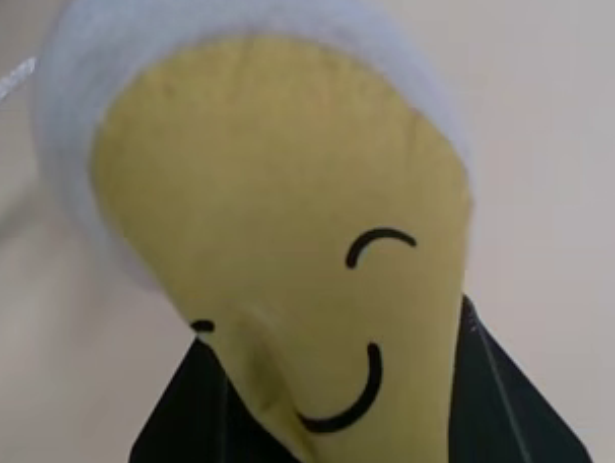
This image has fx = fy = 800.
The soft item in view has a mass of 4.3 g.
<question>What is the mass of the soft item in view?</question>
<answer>4.3 g</answer>
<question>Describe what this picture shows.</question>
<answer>A yellow plush object with a whitish top and a black smiling face is seen close up, with dark gripper jaws behind or beside it against a pale background.</answer>
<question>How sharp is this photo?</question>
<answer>The image is somewhat soft and low in detail, though the main shapes are clear.</answer>
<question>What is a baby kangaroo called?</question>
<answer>A joey</answer>
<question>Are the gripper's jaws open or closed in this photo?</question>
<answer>Open, with the jaws apart</answer>
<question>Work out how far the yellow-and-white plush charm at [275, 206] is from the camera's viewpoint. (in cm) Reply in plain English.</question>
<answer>5.6 centimeters or so.</answer>
